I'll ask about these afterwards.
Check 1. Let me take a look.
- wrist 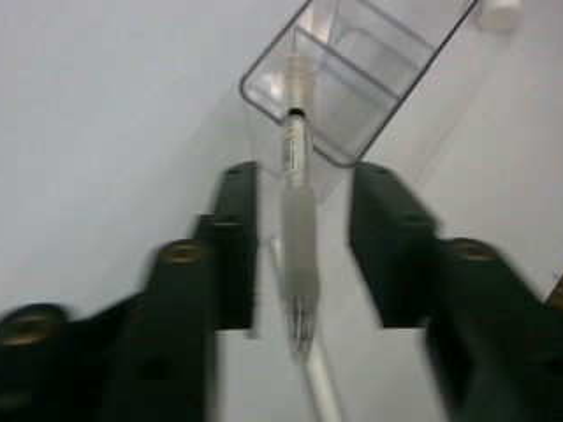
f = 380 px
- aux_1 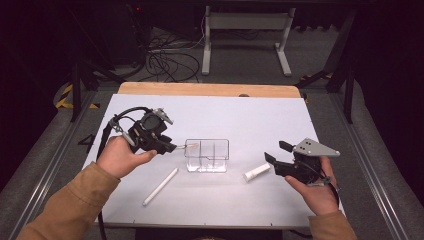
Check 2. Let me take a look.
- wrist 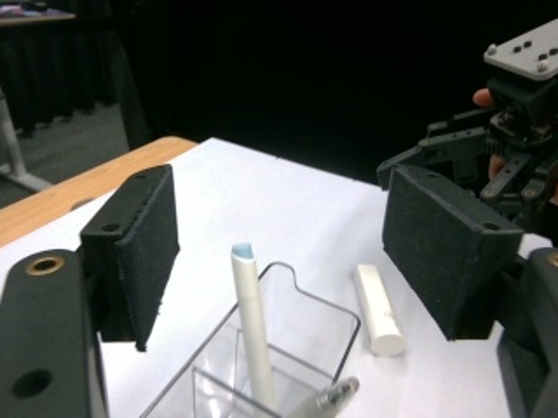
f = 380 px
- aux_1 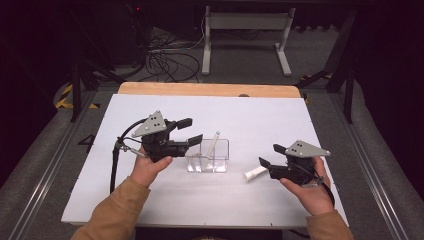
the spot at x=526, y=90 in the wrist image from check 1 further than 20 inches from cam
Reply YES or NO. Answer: NO.
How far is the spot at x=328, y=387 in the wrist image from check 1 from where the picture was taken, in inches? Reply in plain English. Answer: Approximately 9.4 inches.
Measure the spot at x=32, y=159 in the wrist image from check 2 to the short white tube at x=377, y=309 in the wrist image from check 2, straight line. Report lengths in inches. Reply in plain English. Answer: Close to 84.7 inches.
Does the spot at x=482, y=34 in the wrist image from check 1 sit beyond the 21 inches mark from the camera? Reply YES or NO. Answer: NO.
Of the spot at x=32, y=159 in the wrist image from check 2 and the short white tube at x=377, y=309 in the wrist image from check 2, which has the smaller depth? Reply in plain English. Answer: The short white tube at x=377, y=309 in the wrist image from check 2 is the nearer one.
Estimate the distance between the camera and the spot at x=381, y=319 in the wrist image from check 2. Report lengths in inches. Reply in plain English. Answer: 12.2 inches or so.
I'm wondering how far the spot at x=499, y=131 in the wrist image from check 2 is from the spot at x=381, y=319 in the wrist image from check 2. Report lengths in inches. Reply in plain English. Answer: Around 6.7 inches, point to point.
